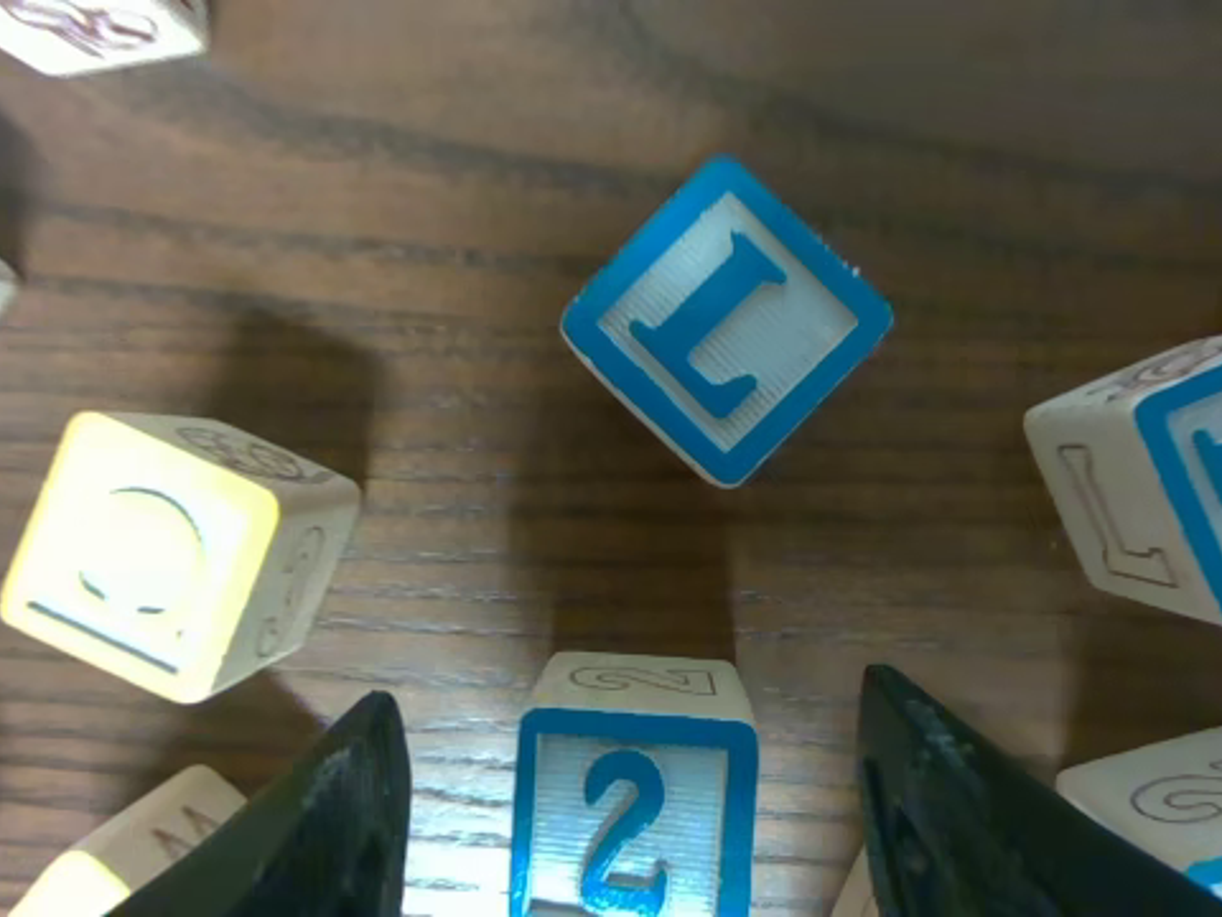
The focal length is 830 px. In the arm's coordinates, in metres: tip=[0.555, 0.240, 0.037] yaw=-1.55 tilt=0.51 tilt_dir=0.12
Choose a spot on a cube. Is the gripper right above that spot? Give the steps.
Cube: pixel (637, 742)
Where the gripper would land: (610, 749)
Gap right in the image ≈ 0.003 m
Gap up in the image ≈ 0.001 m
Image right, in the arm's axes = (cos(yaw), sin(yaw)) = (cos(-1.55), sin(-1.55)) = (0.021, -1.000)
Image up, in the arm's axes = (-sin(yaw), cos(yaw)) = (1.000, 0.021)
Move = gap right · image right + gap up · image up = 0.003 · (0.021, -1.000) + 0.001 · (1.000, 0.021) = (0.001, -0.003) m
Target = tip + move = (0.555, 0.240) + (0.001, -0.003) = (0.556, 0.237) m
Distance to move = √(0.001² + (-0.003)²) = 0.003 m
Lined up (within 0.02 m)? 0.003 < 0.02, so yes
